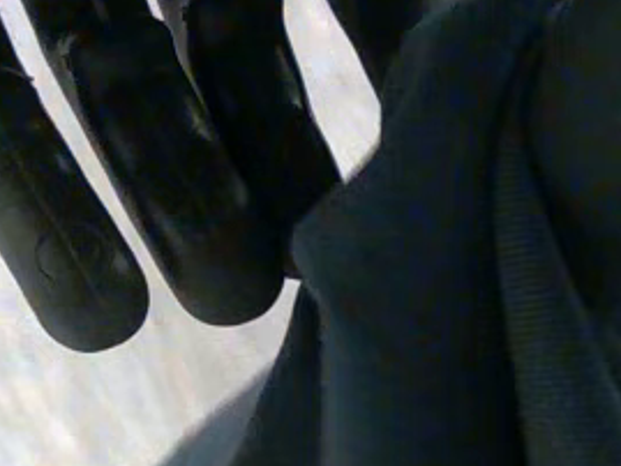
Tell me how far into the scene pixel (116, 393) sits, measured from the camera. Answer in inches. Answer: 25.2 in from the camera.
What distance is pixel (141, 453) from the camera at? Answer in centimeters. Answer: About 64.0 cm from the camera.
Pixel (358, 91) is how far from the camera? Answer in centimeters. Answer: That's 71.6 cm.
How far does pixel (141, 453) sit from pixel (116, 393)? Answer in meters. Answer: I get 0.047 m.
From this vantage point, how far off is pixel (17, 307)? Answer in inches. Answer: It's 24.7 in away.
